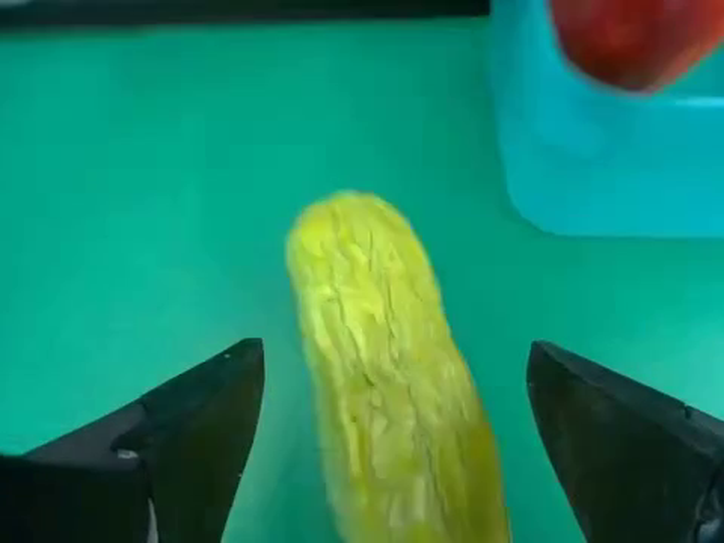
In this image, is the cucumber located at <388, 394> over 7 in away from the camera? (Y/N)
N

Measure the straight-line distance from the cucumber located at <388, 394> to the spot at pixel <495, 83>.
6.7 in

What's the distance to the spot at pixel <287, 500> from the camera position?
5.4 in

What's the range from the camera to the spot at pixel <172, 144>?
8.0 in

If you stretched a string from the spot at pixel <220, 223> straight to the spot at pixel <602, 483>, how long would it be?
5.8 in

